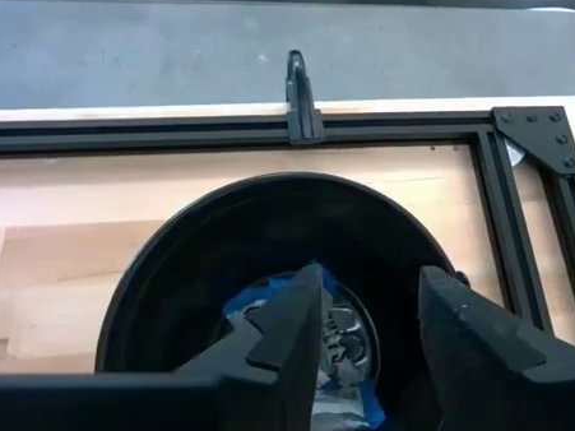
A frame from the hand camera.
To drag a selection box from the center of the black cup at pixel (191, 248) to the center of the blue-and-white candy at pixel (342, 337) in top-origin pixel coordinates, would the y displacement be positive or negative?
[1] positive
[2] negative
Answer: 1
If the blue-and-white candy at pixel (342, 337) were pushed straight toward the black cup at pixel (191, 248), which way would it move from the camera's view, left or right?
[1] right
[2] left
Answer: 2
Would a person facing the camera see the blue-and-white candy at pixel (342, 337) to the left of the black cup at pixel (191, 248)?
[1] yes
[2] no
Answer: 1
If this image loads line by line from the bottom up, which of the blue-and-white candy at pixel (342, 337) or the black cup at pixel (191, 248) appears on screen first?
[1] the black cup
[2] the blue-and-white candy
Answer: 2
